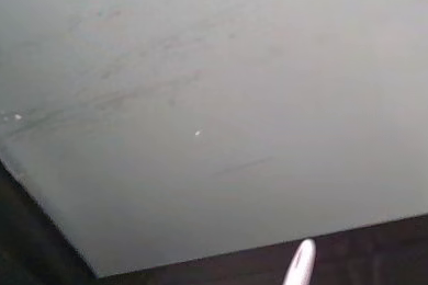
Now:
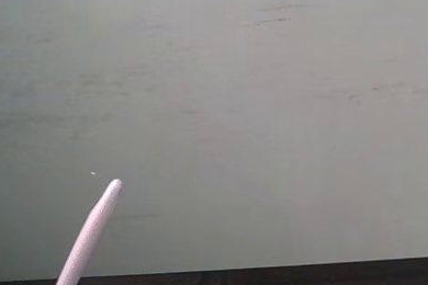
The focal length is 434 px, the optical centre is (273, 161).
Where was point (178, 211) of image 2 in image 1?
[288, 151]
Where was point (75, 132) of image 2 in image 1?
[170, 98]
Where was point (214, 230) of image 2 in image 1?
[328, 163]
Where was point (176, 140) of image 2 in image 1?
[271, 84]
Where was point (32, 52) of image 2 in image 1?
[107, 29]
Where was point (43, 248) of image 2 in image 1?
[171, 208]
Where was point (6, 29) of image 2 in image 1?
[75, 12]
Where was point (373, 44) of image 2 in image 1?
out of view
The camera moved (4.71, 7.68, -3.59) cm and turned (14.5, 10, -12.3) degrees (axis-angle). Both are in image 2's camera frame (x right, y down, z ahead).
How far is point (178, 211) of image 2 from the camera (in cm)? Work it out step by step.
Match in image 1: (288, 151)
Lens distortion: small
Corrected for the turn = (288, 151) rotated by (-14.5, -10, 12.3) degrees = (201, 258)
Disparity in y = 258 − 211 = 47 px
Pixels from centre = 258 − 161 = 97 px
Depth = (focal length × move down − pixels from centre × move ahead) ÷ disparity = (434 × 7.68 − 97 × (-3.59)) ÷ 47 = (3333.12 − (-348.23)) ÷ 47 = 3681.35 ÷ 47 = 78.3 cm
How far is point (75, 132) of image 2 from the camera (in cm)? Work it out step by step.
Match in image 1: (170, 98)
Lens distortion: small
Corrected for the turn = (170, 98) rotated by (-14.5, -10, 12.3) degrees = (92, 178)
Disparity in y = 178 − 132 = 46 px
Pixels from centre = 178 − 161 = 17 px
Depth = (focal length × move down − pixels from centre × move ahead) ÷ disparity = (434 × 7.68 − 17 × (-3.59)) ÷ 46 = (3333.12 − (-61.03)) ÷ 46 = 3394.15 ÷ 46 = 73.8 cm
